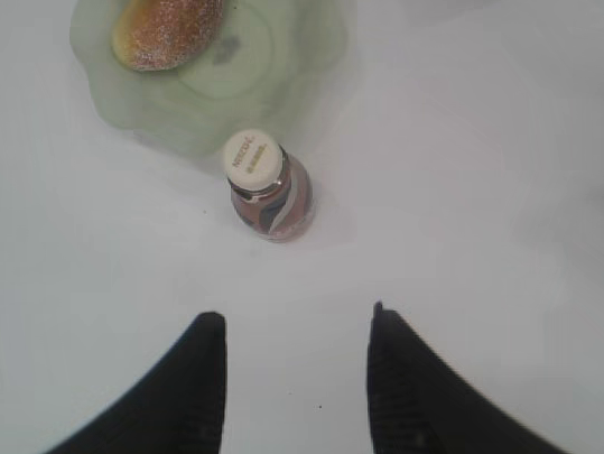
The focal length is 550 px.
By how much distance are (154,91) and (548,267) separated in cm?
34.9

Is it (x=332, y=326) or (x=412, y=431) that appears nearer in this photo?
(x=412, y=431)

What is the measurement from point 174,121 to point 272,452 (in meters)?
0.272

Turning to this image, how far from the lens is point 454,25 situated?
1.521ft

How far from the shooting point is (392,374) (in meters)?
0.099

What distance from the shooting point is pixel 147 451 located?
0.231 feet

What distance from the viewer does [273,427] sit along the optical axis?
43.1 centimetres

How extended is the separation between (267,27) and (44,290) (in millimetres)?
293

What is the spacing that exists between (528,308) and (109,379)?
0.332 meters

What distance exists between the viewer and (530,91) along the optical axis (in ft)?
1.482

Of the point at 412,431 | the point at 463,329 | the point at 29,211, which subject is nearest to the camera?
the point at 412,431

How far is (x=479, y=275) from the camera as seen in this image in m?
0.436

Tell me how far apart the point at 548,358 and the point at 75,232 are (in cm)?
38.8

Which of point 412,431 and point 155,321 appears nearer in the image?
point 412,431

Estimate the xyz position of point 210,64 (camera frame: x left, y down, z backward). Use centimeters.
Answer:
(8.0, -14.1, -47.3)

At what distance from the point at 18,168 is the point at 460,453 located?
49.0 cm

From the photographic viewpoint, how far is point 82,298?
0.455 m

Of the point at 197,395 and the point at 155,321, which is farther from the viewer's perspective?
the point at 155,321

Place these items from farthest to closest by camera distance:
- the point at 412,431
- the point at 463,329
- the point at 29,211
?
the point at 29,211 → the point at 463,329 → the point at 412,431

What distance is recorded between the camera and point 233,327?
44.3 centimetres

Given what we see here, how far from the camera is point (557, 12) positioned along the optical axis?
0.459 metres

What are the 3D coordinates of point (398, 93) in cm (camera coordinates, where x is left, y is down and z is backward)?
(-8.0, -11.1, -45.9)

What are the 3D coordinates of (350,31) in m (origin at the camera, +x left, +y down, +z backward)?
(-0.041, -0.167, -0.470)
